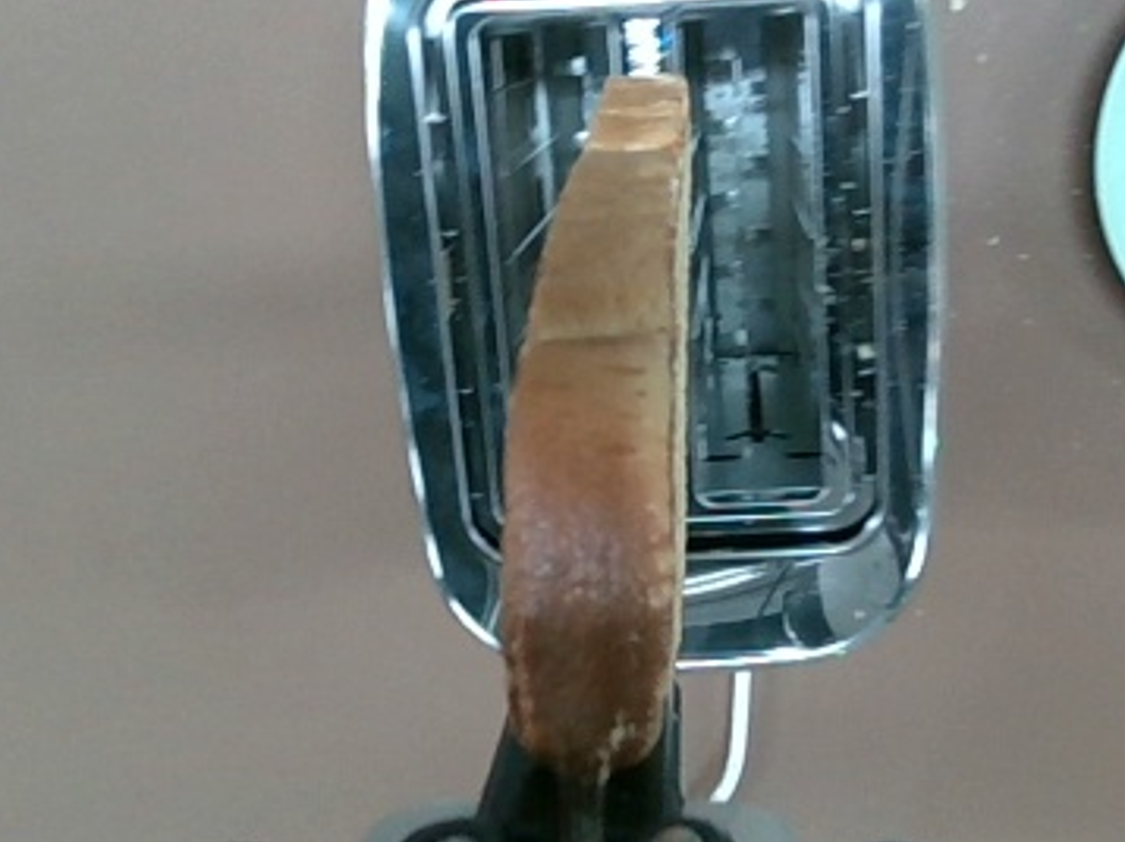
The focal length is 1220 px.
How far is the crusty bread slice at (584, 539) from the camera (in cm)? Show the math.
True size ≈ 2.0 cm
Endpoints: (501, 537), (683, 543)
Size in the image = √((683 - 501)² + (543 - 537)²) = 182 px
Depth = focal length · true size / size in the image = 1220 · 2.0 / 182 = 13.4 cm
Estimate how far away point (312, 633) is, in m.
0.562
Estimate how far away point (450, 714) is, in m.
0.570
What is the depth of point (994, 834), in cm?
57.6
